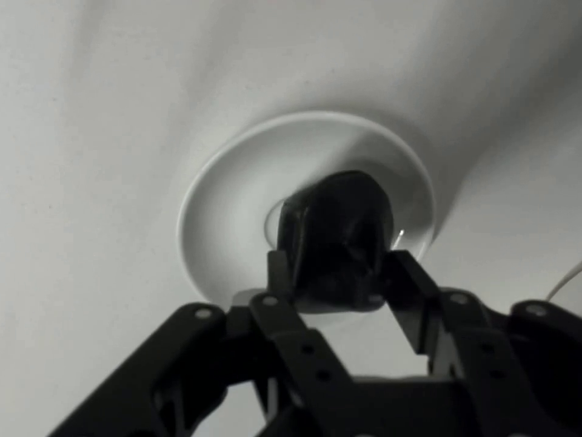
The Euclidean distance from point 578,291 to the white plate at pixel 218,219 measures 20.7 cm.
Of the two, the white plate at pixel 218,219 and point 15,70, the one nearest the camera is point 15,70.
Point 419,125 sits 20.9 cm from the camera.
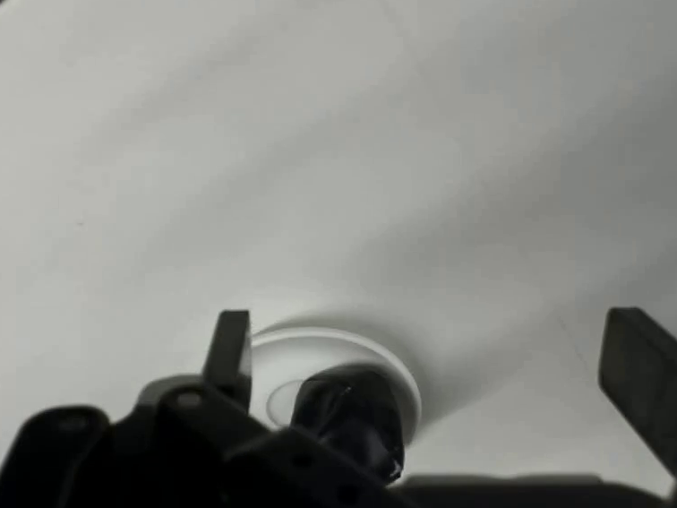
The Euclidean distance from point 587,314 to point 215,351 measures 26.4 cm.
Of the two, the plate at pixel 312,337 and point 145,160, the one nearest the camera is point 145,160.
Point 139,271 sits 30.0 cm from the camera.
